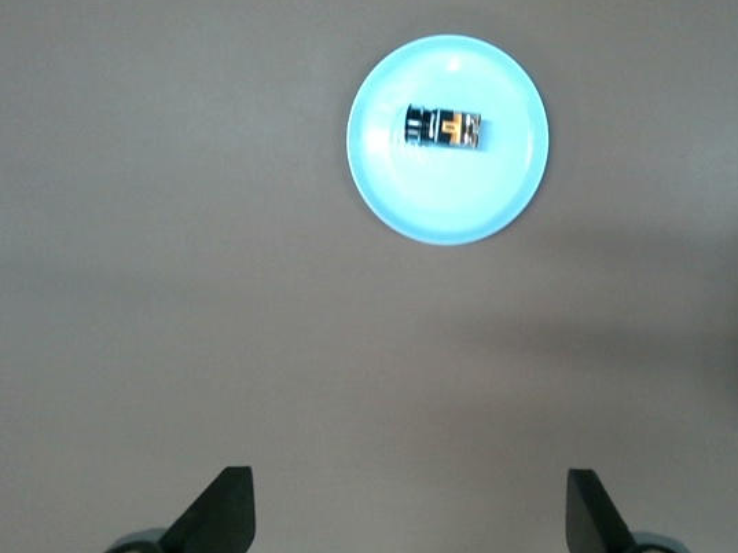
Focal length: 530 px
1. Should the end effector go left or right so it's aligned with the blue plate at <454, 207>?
For the blue plate at <454, 207>, it's right.
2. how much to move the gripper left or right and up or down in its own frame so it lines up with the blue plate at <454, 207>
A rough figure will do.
Go 2 cm to the right and 12 cm up.
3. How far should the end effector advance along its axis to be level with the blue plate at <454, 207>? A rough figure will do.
36 cm from the fingertips.
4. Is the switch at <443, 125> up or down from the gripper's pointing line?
For pointing at the switch at <443, 125>, the required vertical shift in the gripper's own frame is up.
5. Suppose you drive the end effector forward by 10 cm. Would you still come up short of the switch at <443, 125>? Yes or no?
yes
